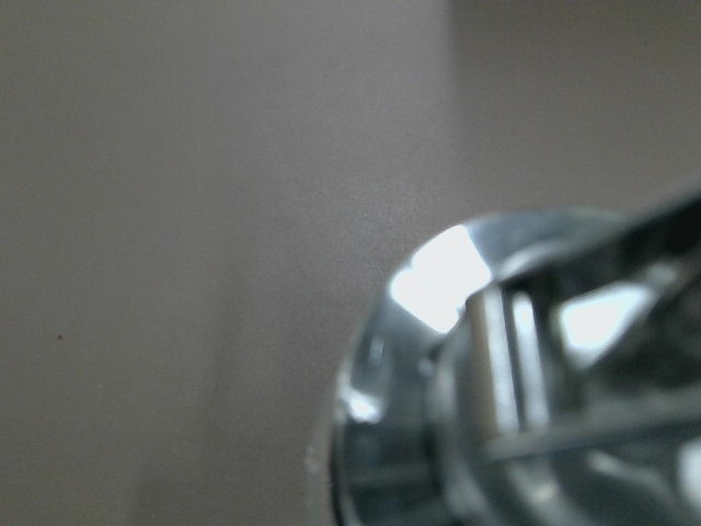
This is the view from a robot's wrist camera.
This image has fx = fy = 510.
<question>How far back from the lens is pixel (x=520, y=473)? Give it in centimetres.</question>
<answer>Approximately 19.9cm.</answer>
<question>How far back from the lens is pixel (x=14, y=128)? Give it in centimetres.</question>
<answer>Approximately 28.9cm.</answer>
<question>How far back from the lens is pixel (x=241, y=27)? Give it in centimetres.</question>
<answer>Approximately 34.1cm.</answer>
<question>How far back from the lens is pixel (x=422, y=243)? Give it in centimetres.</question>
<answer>Approximately 25.4cm.</answer>
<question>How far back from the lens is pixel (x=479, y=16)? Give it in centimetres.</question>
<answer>Approximately 35.3cm.</answer>
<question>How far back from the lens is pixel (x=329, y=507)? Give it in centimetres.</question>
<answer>Approximately 19.3cm.</answer>
